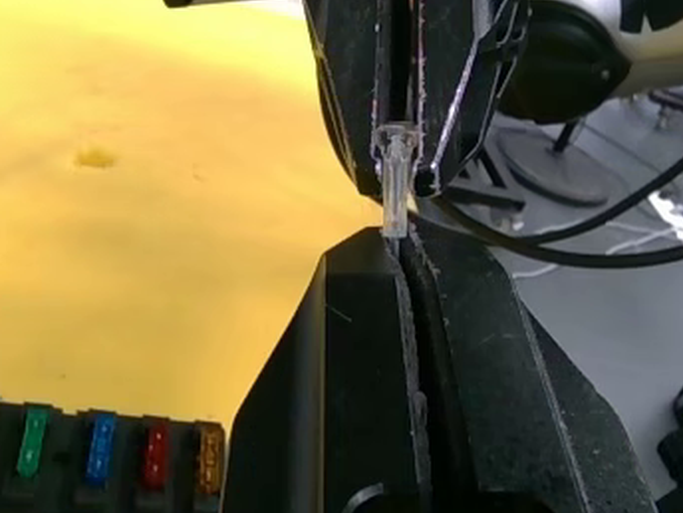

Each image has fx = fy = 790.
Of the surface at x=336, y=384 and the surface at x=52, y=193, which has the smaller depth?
the surface at x=336, y=384

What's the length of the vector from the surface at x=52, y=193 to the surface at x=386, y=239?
27.4 centimeters

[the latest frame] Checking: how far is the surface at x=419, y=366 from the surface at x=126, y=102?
37.2 centimeters

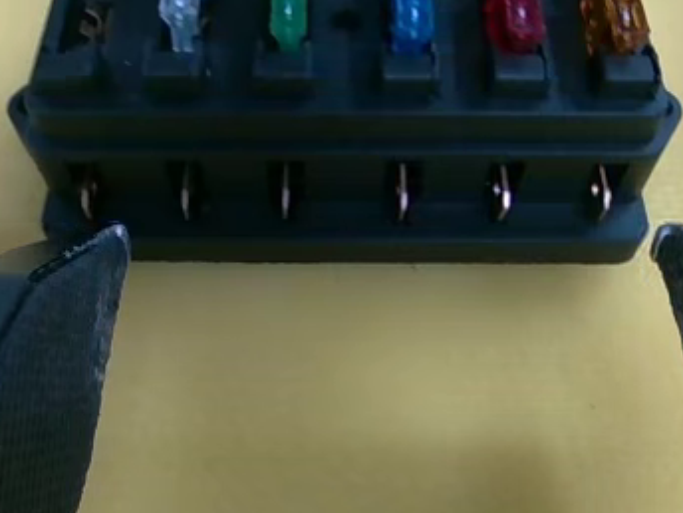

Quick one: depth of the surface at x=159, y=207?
12.0 centimeters

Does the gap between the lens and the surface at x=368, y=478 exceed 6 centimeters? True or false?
true

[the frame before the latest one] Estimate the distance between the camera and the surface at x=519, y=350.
7.0 centimeters

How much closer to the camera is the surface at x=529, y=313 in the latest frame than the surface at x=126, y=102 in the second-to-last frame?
28.7 centimeters

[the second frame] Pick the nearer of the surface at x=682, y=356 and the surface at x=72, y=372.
the surface at x=72, y=372

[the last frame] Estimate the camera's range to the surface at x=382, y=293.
12.4 centimeters

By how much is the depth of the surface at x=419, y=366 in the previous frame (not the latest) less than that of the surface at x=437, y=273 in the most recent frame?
5.5 centimeters

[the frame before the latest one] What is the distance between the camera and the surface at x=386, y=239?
9.0 centimeters

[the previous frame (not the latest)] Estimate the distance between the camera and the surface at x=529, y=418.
6.4 centimeters

